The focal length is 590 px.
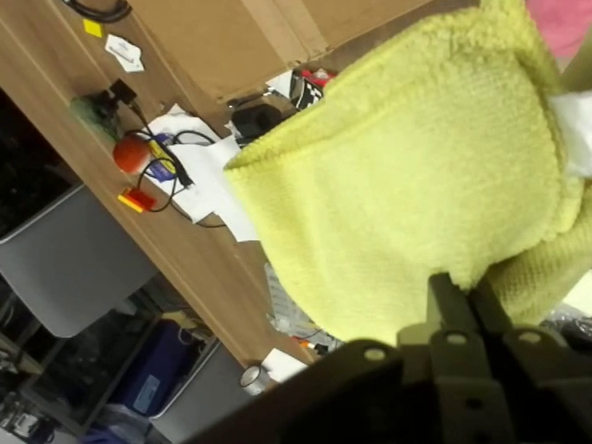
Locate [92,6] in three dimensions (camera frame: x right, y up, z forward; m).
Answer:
(-0.363, 0.389, 1.106)

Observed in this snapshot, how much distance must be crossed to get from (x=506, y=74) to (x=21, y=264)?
5.329 ft

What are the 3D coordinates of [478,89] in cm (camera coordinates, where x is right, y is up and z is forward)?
(4.5, 3.3, 14.2)

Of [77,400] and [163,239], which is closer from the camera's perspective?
[163,239]

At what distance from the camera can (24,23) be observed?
1223 millimetres

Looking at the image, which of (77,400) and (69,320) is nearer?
(69,320)

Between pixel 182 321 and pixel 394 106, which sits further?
pixel 182 321

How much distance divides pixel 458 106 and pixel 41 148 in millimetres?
2944

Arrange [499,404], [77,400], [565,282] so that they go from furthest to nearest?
[77,400] > [565,282] > [499,404]

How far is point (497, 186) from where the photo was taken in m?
0.148

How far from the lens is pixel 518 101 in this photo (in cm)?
14.0

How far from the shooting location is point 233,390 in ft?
6.804

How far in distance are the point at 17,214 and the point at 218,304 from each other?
1.609 m

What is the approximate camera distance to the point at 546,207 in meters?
0.148

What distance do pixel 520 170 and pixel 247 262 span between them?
1.418 metres

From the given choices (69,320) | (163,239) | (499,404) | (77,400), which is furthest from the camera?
(77,400)

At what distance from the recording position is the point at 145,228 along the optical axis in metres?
1.622

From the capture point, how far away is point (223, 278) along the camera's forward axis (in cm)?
165.3

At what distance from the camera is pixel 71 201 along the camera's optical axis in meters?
1.616

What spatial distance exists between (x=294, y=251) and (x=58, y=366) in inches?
147.86

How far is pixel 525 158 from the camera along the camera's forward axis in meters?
0.144

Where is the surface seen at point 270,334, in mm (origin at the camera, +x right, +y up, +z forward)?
(-77, -345, 1801)

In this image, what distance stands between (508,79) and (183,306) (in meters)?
3.598
